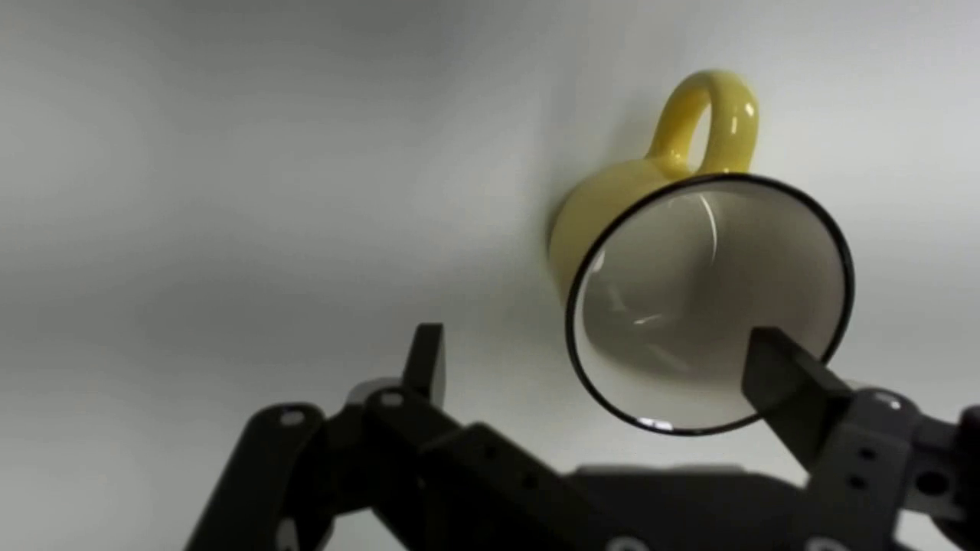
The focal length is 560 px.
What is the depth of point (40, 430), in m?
0.287
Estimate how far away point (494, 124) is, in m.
0.248
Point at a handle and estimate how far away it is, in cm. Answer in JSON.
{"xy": [713, 86], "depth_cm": 19.2}
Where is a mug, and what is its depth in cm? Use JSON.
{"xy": [699, 253], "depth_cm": 26.7}
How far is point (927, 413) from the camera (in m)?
0.312
